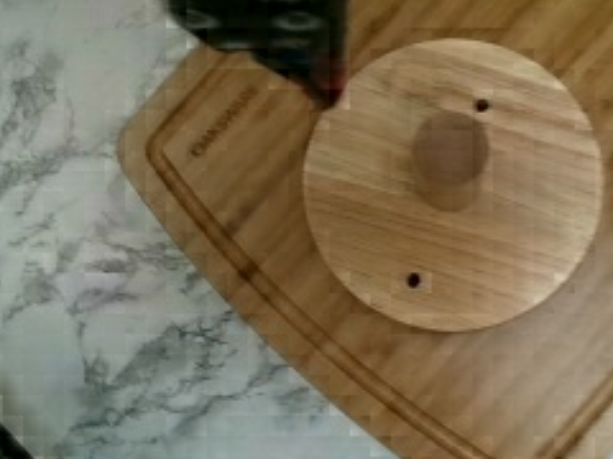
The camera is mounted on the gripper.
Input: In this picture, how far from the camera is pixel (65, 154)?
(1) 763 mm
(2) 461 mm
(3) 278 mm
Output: 2
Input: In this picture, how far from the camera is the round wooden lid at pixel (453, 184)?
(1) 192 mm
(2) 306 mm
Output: 2
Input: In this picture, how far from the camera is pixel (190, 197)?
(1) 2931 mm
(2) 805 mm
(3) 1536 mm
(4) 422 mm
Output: 4
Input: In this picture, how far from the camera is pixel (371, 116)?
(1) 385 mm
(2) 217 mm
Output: 1
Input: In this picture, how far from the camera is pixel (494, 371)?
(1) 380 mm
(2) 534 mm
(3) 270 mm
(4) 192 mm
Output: 1
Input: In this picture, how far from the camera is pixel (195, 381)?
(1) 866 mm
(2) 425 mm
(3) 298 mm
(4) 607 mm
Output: 2
